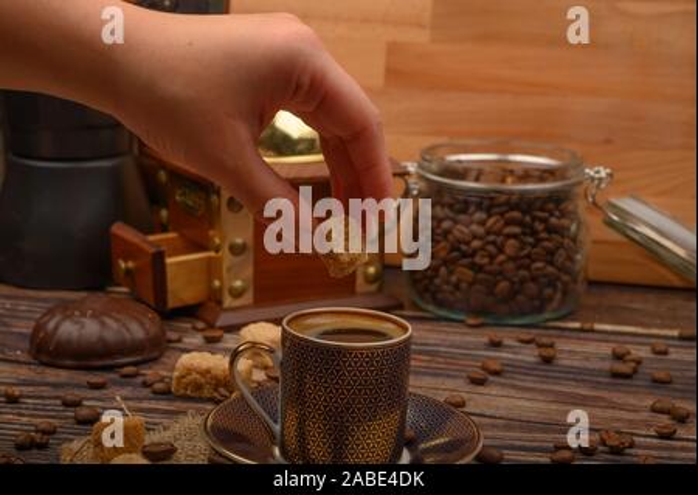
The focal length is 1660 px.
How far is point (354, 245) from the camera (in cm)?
70.8
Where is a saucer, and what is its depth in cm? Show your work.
Location: (421, 419)
Endpoints: (203, 429), (480, 435)
Size in pixels = sqrt((480 - 203)^2 + (435 - 429)^2) = 277 px
True size: about 11.6 cm
Depth = focal length * true size / size in pixels = 1660 * 11.6 / 277 = 69.5 cm
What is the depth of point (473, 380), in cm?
81.8
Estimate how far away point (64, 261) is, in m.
0.98
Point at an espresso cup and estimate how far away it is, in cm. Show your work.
Location: (337, 387)
Endpoints: (331, 463), (345, 308)
Size in pixels = sqrt((345 - 331)^2 + (463 - 308)^2) = 156 px
True size: about 6.3 cm
Depth = focal length * true size / size in pixels = 1660 * 6.3 / 156 = 67.0 cm
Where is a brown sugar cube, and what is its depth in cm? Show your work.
Location: (205, 374)
Endpoints: (172, 379), (252, 368)
Size in pixels = sqrt((252 - 172)^2 + (379 - 368)^2) = 81 px
True size: about 3.7 cm
Depth = focal length * true size / size in pixels = 1660 * 3.7 / 81 = 75.8 cm
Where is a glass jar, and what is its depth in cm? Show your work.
Location: (501, 231)
Endpoints: (492, 141), (512, 323)
Size in pixels = sqrt((512 - 492)^2 + (323 - 141)^2) = 183 px
True size: about 10.7 cm
Depth = focal length * true size / size in pixels = 1660 * 10.7 / 183 = 97.1 cm
